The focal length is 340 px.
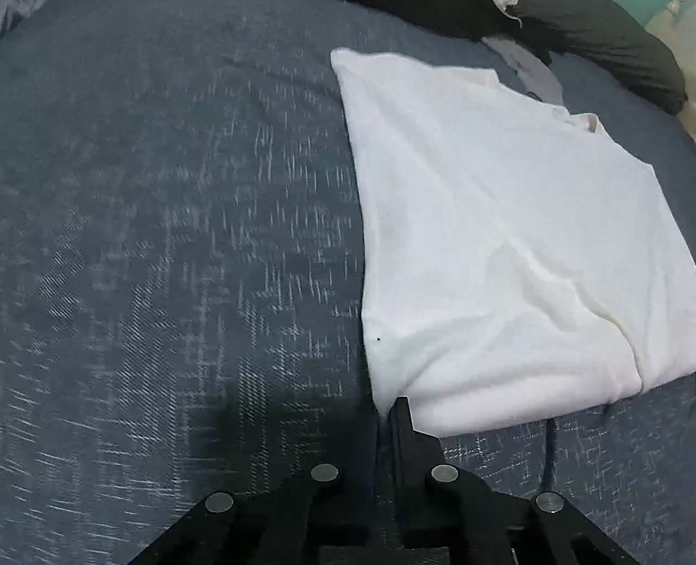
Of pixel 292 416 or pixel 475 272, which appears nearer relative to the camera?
pixel 292 416

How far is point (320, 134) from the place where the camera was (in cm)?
19.1

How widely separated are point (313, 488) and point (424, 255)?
0.12 metres

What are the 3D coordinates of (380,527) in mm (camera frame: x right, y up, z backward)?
(11, -95, -108)

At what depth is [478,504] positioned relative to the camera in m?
0.06

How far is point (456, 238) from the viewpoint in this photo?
170 mm

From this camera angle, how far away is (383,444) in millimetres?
125

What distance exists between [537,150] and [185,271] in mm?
268

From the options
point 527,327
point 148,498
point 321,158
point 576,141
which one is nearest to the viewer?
point 148,498

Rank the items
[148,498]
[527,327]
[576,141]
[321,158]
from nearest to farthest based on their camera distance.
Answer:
[148,498] < [527,327] < [321,158] < [576,141]

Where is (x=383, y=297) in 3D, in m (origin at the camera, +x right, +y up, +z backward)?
(0.016, -0.007, -0.149)

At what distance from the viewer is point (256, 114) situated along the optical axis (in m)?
0.19

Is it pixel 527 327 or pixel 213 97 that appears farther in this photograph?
pixel 213 97

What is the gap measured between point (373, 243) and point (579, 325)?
125mm

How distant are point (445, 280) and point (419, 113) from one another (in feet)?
0.43

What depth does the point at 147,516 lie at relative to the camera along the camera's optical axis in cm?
8.8

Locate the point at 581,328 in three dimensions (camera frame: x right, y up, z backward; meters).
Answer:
(0.130, -0.024, -0.159)

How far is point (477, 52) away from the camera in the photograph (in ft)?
1.14

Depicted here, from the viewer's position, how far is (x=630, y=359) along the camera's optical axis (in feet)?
0.51

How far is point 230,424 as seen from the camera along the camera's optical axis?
0.12m

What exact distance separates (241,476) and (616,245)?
0.29m

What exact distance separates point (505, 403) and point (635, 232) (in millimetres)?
237

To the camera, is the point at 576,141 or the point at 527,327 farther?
the point at 576,141
